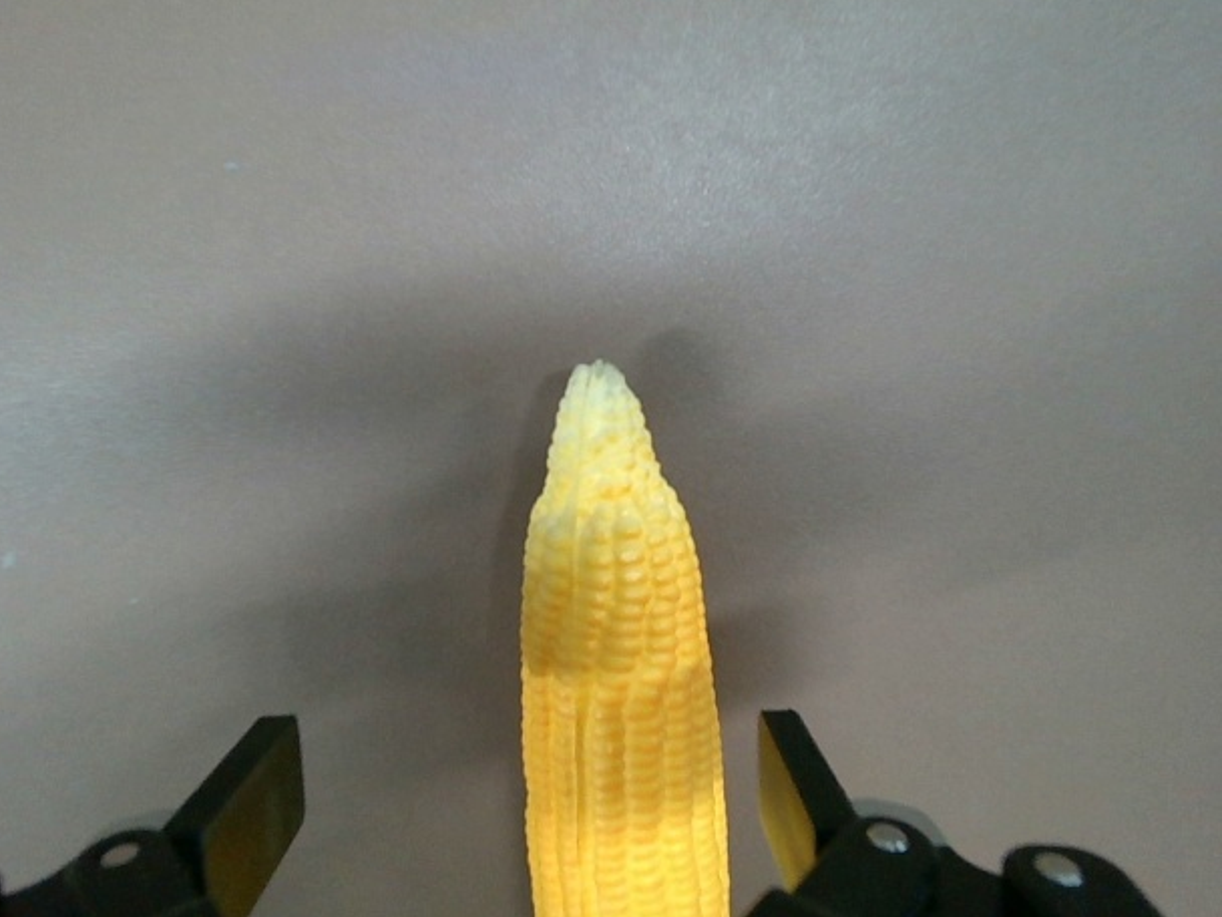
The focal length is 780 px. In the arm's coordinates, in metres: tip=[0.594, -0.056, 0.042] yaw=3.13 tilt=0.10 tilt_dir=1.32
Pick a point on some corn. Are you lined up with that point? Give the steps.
Corn: pixel (622, 739)
Where the gripper would land: (533, 718)
Gap right in the picture ≈ 0.019 m
Gap up in the picture ≈ -0.001 m
Picture right, in the arm's axes = (cos(yaw), sin(yaw)) = (cos(3.13), sin(3.13)) = (-1.000, 0.012)
Picture up, in the arm's axes = (-sin(yaw), cos(yaw)) = (-0.012, -1.000)
Move = gap right * picture right + gap up * picture up = 0.019 * (-1.000, 0.012) + (-0.001) * (-0.012, -1.000) = (-0.019, 0.001) m
New position = tip + move = (0.594, -0.056) + (-0.019, 0.001) = (0.575, -0.055) m
Distance to move = sqrt((-0.019)^2 + 0.001^2) = 0.019 m
Lined up (within 0.02 m)? 0.019 < 0.02, so yes
